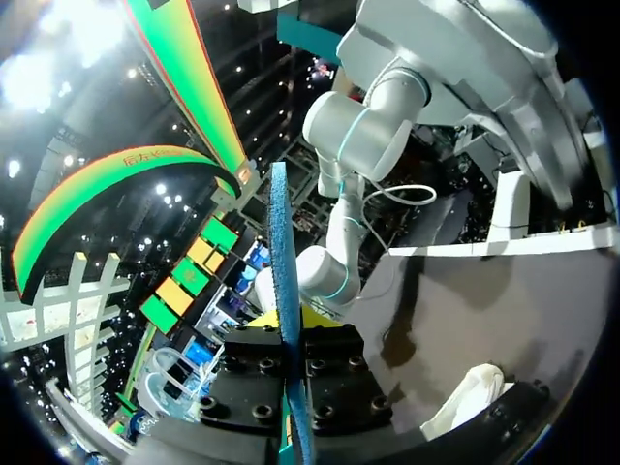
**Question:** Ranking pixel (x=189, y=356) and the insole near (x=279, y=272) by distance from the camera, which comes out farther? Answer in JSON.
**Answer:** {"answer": "pixel (x=189, y=356)"}

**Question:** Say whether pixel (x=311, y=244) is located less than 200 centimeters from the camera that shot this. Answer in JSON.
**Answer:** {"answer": false}

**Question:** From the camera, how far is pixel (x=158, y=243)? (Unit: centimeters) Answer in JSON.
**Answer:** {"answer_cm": 554.8}

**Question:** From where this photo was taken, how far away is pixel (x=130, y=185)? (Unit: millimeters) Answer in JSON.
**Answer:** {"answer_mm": 3165}

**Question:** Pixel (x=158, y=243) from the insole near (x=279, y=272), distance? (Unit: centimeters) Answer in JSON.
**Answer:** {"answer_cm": 726.5}

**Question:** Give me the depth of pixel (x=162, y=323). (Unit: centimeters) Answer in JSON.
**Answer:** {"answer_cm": 539.8}

